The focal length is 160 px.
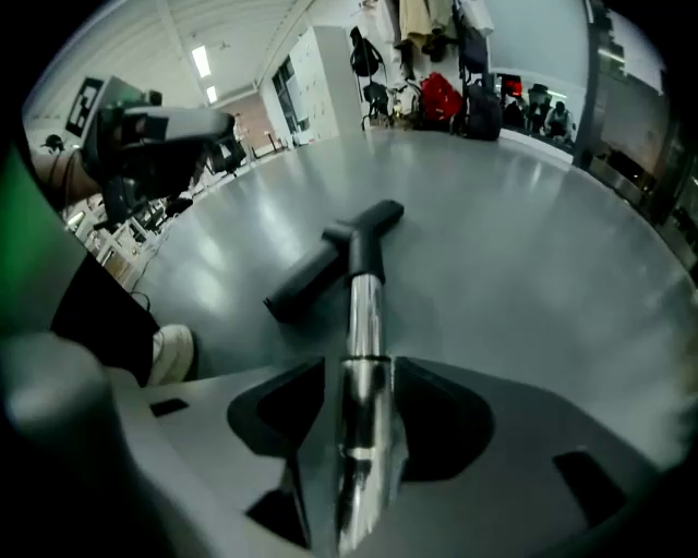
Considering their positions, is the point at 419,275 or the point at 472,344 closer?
the point at 472,344

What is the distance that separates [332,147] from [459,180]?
96.3cm

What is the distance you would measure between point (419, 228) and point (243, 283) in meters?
0.324

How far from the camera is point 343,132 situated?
181.8 centimetres

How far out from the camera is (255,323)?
0.208 m

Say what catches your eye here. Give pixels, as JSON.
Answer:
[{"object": "wand", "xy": [364, 317]}, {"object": "nozzle", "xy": [327, 266]}]

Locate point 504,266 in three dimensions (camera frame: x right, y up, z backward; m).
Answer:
(0.211, 0.011, -0.186)

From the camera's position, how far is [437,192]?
0.332 meters

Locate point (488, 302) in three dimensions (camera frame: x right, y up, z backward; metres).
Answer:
(0.157, -0.033, -0.163)

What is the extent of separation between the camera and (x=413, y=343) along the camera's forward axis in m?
0.155

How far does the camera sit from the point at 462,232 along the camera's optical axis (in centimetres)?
23.9

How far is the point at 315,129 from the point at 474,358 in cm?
325.9

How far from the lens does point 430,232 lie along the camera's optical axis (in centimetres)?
25.2

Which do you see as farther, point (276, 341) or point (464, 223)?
point (464, 223)

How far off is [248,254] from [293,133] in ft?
19.436

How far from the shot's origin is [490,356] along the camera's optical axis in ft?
0.421

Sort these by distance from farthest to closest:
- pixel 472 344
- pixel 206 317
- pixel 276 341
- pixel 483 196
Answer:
pixel 483 196 → pixel 206 317 → pixel 276 341 → pixel 472 344

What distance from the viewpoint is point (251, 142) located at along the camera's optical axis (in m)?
4.295
